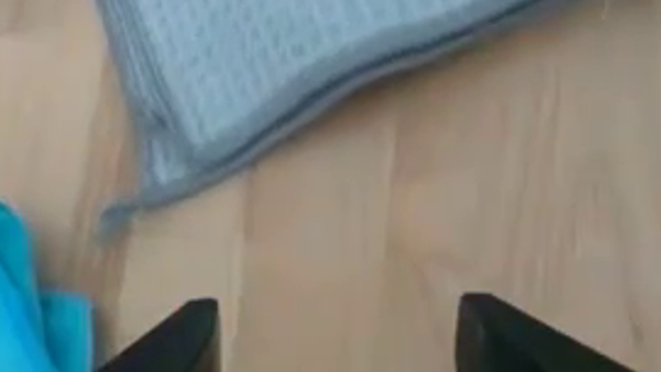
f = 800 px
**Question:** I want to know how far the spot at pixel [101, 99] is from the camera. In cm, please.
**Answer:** approx. 29.4 cm

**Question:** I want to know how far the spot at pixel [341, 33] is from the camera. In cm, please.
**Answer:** approx. 25.3 cm

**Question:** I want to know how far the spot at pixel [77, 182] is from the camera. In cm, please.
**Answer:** approx. 28.9 cm

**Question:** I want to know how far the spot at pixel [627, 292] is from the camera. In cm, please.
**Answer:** approx. 21.5 cm

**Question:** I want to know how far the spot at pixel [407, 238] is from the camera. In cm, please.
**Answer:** approx. 23.9 cm

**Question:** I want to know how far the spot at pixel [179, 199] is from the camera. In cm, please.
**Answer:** approx. 27.1 cm

